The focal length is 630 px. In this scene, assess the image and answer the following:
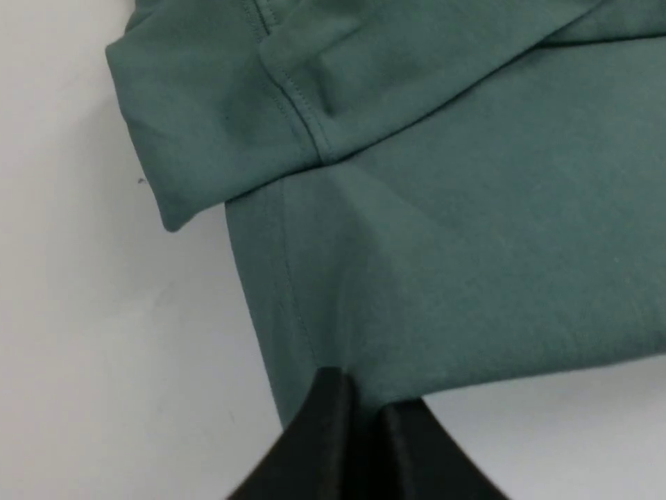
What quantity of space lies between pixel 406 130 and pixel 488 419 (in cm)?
10.6

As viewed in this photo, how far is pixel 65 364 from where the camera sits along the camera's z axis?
27.7 centimetres

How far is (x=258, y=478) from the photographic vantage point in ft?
0.258

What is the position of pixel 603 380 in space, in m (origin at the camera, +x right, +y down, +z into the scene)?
(0.091, 0.044, 0.208)

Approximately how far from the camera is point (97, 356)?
0.271 meters

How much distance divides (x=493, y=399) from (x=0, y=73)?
0.246 m

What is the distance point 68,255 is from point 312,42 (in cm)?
14.1

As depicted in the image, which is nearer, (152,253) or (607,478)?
(607,478)

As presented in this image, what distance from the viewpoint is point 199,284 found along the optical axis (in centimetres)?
25.0

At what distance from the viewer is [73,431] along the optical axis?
0.914 feet

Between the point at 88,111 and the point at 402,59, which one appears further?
the point at 88,111

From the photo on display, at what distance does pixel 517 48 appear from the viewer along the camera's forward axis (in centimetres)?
20.5

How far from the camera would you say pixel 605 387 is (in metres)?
0.208

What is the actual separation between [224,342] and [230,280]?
0.025 meters

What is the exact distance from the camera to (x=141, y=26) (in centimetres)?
23.7

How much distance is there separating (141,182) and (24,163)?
60mm

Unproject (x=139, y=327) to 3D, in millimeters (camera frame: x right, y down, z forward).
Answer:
(-80, 32, 262)

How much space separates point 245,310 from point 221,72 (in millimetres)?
89

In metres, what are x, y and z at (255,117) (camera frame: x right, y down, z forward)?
(-0.027, -0.047, 0.224)

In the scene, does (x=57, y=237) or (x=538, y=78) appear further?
(x=57, y=237)

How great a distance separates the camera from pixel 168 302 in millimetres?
256
